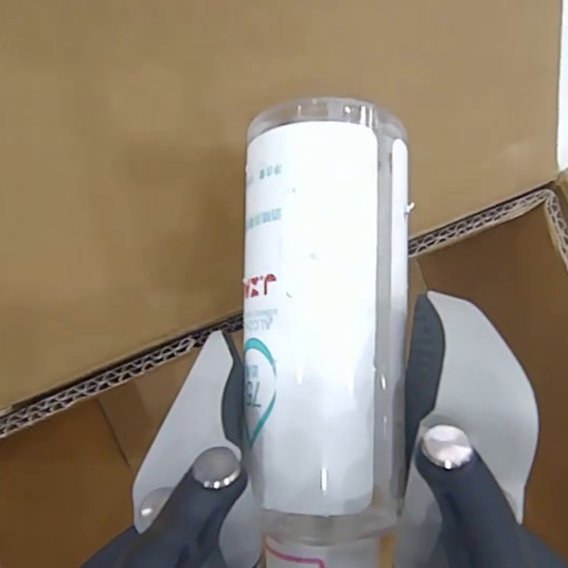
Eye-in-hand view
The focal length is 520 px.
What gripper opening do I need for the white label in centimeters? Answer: about 2.8 cm
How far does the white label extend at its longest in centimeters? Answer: about 7.8 cm
